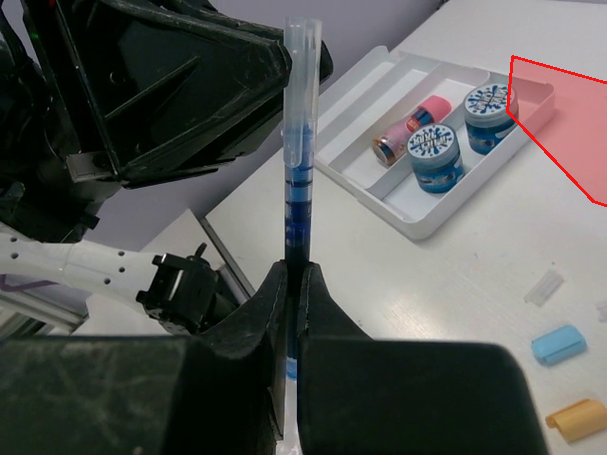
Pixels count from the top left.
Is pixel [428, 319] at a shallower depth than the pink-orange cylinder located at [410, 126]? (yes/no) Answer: Yes.
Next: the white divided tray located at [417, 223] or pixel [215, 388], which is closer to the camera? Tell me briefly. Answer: Going with pixel [215, 388].
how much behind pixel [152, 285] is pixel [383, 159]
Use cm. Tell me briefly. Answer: By about 13.9 cm.
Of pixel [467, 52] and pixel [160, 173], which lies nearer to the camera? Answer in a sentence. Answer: It's pixel [160, 173].
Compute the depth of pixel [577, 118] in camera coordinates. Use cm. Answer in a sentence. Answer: The depth is 48.0 cm.
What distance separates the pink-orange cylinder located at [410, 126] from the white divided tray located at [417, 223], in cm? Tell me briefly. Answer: 17.1 cm
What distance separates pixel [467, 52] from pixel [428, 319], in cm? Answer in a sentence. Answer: I get 48.9 cm.
